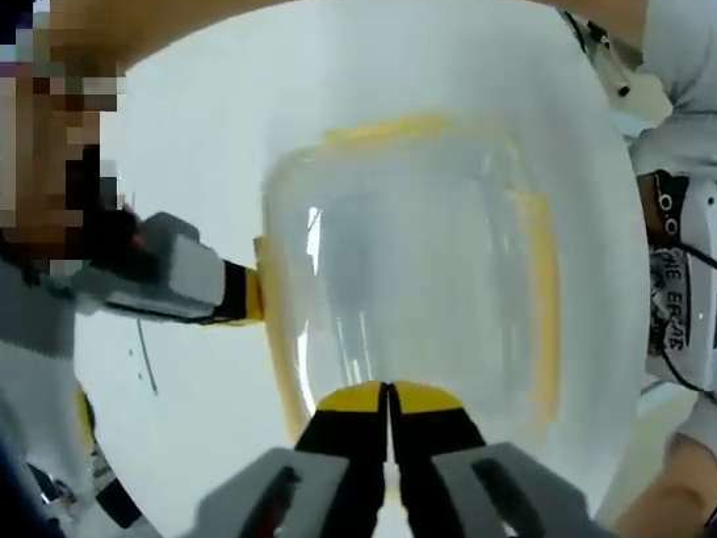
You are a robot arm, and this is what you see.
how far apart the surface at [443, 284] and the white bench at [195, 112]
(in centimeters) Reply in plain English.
Best guess: 32.7 centimeters.
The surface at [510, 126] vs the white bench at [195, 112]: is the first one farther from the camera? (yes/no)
No
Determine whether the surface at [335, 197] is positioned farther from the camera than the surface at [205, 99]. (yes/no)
No
